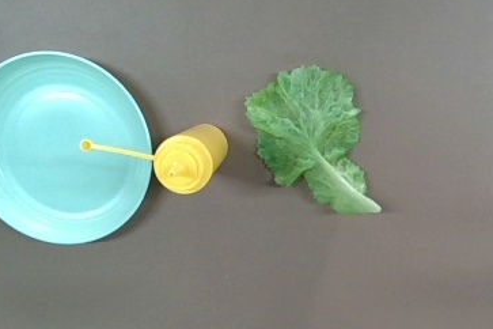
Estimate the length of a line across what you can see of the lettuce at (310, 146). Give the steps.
True span: about 13.9 cm
Endpoints: (294, 70), (322, 203)
Span in pixels = sqrt((322 - 294)^2 + (203 - 70)^2) = 136 px
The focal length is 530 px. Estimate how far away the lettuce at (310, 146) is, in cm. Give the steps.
Depth = focal length * true span / span in pixels = 530 * 13.9 / 136 = 54.2 cm
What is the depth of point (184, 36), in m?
0.536
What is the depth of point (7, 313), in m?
0.612
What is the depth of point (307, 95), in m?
0.536
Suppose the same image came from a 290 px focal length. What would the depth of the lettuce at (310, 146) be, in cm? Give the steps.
Depth = focal length * true span / span in pixels = 290 * 13.9 / 136 = 29.6 cm
